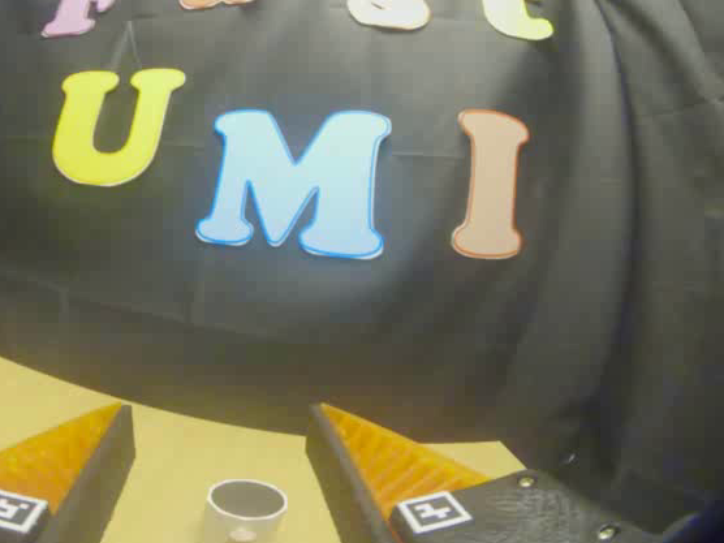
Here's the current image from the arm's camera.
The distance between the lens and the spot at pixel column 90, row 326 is 0.70 metres.
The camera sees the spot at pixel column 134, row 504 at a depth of 0.37 metres.
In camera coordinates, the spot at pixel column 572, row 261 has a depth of 0.79 metres.
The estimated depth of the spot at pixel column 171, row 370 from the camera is 0.71 metres.
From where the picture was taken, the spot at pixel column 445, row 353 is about 0.76 metres away.
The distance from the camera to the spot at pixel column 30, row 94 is 0.70 metres.
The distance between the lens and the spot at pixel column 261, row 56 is 0.77 metres.
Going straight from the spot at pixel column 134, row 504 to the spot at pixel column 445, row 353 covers 0.58 metres.
